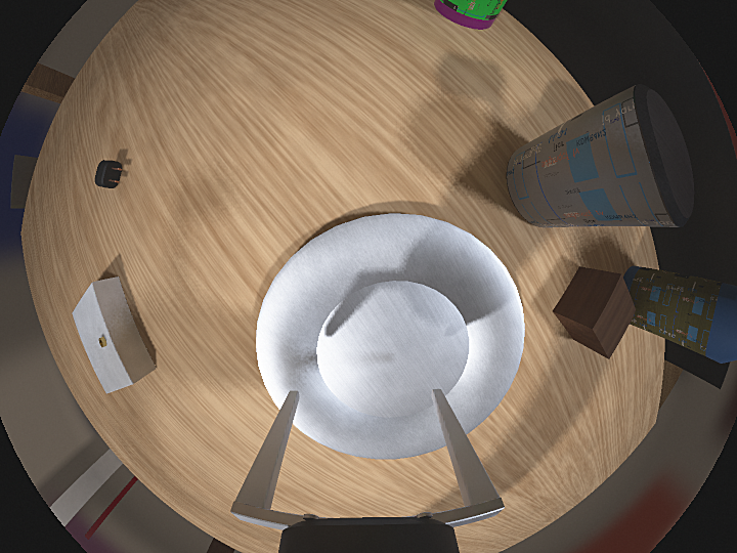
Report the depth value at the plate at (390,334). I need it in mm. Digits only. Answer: 164
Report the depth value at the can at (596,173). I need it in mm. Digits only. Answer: 69
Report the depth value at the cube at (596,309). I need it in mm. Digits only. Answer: 122
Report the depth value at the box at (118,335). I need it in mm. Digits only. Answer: 144
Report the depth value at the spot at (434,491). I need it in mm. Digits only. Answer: 198
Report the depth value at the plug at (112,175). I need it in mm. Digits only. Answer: 136
